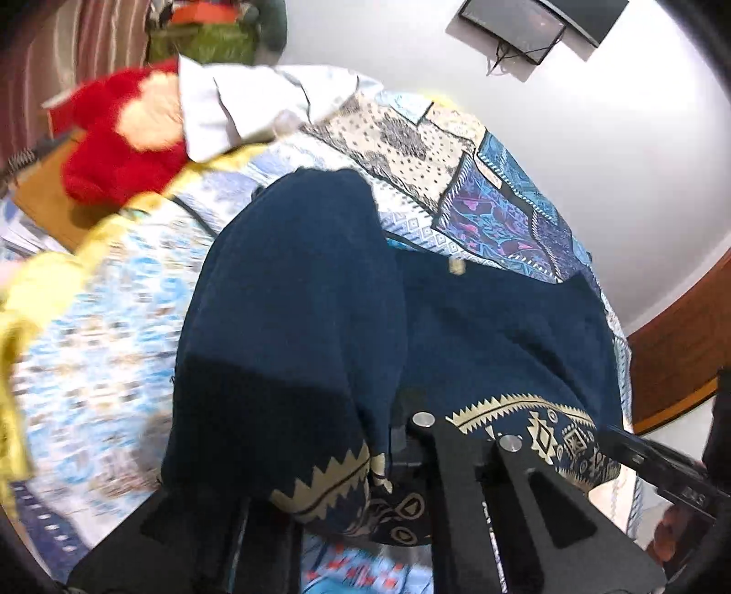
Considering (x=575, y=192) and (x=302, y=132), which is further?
(x=575, y=192)

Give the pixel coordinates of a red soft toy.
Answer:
(104,150)

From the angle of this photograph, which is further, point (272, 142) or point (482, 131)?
point (482, 131)

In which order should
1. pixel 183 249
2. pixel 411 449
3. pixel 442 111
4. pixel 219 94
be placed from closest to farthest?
pixel 411 449
pixel 183 249
pixel 219 94
pixel 442 111

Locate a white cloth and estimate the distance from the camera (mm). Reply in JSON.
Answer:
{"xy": [237, 108], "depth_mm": 321}

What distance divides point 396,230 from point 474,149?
0.34 meters

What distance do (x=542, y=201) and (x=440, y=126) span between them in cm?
31.6

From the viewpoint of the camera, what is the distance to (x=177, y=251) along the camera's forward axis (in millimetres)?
188

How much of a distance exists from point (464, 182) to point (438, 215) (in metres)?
0.12

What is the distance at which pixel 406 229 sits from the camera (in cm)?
34.7

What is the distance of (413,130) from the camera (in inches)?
18.16

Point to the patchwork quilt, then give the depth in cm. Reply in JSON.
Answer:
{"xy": [502, 204], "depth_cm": 49.8}

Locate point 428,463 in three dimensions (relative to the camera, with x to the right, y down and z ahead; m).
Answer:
(0.018, 0.048, 0.068)

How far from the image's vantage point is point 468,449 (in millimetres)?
67

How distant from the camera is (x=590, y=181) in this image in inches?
39.91

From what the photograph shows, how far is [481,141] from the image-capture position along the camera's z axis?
51.4 centimetres

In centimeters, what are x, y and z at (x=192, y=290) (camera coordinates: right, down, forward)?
(-13.5, -0.3, 18.6)

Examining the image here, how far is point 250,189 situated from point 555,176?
1444 mm

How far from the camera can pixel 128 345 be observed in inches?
5.26

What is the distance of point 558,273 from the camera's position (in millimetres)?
423
